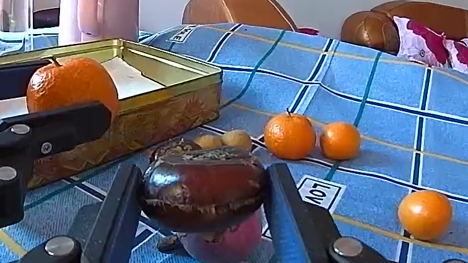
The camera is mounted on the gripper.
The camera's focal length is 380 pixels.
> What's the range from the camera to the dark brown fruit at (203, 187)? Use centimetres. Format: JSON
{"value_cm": 10.3}
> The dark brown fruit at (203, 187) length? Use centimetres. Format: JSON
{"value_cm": 3.7}
